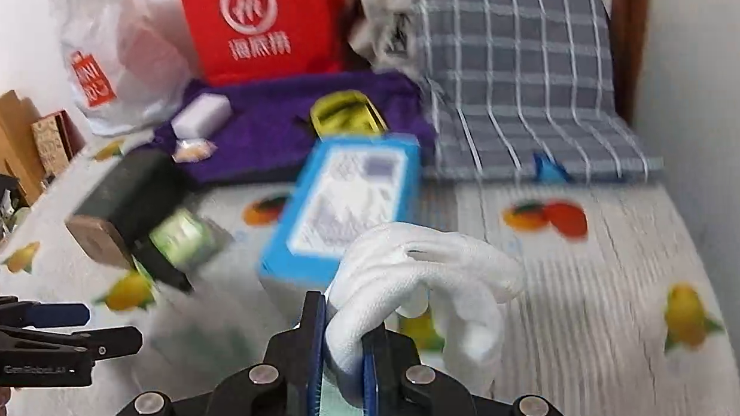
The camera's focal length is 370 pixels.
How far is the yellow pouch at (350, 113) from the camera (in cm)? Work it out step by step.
Real size ≈ 8.3 cm
Edges: (310, 114), (380, 113)
Size in the image = √((380 - 310)² + (114 - 113)²) = 70 px
Distance = focal length · real size / size in the image = 370 · 8.3 / 70 = 43.9 cm
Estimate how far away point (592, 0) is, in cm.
34.1
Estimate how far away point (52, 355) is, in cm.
12.8
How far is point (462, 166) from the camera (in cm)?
33.1
